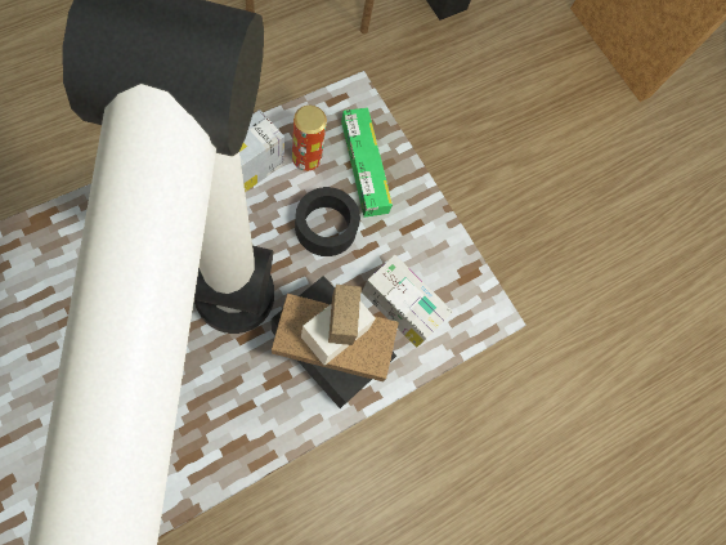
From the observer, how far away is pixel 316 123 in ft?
3.272

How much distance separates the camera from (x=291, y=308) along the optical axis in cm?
91.1

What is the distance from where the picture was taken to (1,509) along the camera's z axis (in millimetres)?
882

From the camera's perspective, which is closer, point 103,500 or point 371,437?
point 103,500

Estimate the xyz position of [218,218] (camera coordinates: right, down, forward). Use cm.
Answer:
(-14.3, -5.4, 61.3)

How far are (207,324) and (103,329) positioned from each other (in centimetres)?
63.4

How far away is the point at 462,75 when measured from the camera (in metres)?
2.098

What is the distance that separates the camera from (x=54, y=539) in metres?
0.355

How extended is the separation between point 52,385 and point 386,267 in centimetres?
55.0

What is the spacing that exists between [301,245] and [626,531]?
1280mm

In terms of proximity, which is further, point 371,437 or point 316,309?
point 371,437

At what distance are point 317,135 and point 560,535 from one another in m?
1.290

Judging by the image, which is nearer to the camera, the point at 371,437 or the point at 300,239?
the point at 300,239

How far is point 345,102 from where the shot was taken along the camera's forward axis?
1.173 metres

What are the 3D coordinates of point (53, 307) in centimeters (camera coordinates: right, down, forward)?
(-49.3, 5.5, 98.2)

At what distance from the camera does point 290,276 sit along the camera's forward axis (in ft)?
3.446

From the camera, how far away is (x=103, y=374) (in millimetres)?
368
